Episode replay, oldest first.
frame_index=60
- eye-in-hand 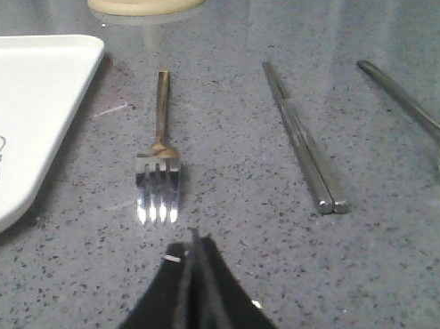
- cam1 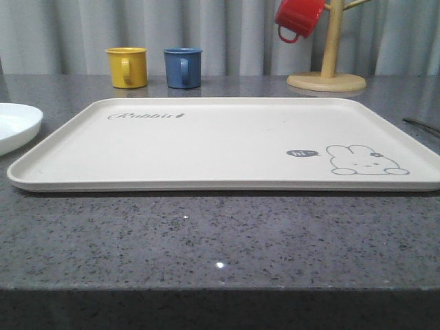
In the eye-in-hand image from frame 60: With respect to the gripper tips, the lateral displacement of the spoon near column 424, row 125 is 14.4 cm right.
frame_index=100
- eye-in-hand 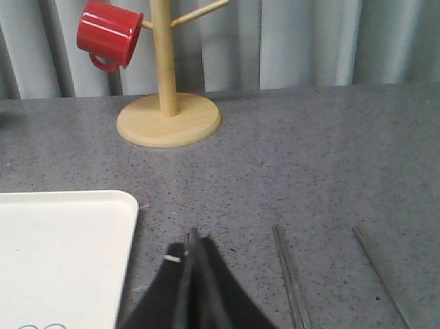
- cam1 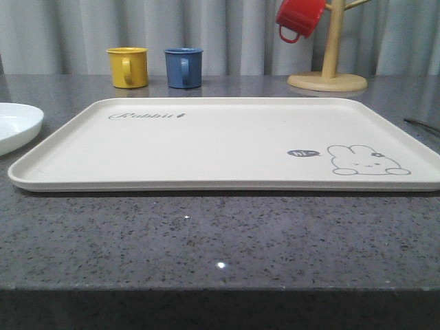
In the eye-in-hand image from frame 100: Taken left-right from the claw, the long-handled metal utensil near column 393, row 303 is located 16.1 cm right.
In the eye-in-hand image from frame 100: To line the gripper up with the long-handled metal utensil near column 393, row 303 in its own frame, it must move 16.4 cm down.
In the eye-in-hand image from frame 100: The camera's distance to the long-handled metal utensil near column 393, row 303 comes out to 35.3 cm.
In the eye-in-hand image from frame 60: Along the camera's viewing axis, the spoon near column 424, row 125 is 27.4 cm out.
